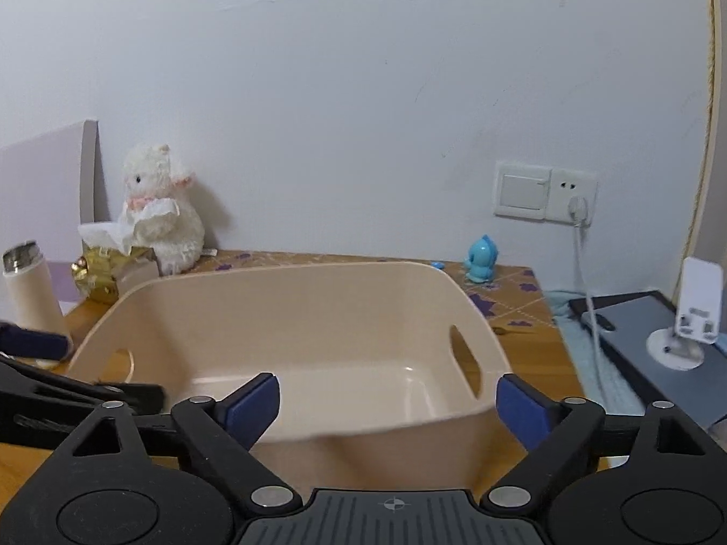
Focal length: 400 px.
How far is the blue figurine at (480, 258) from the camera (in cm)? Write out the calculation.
Physical size ~ 7.4 cm
Edge pixels: (475, 282), (486, 234)
Apparent size = sqrt((486 - 475)**2 + (282 - 234)**2) = 49 px
Distance = focal length * physical size / apparent size = 400 * 7.4 / 49 = 60.4 cm
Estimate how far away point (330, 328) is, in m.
0.383
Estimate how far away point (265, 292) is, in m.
0.358
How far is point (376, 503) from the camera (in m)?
0.056
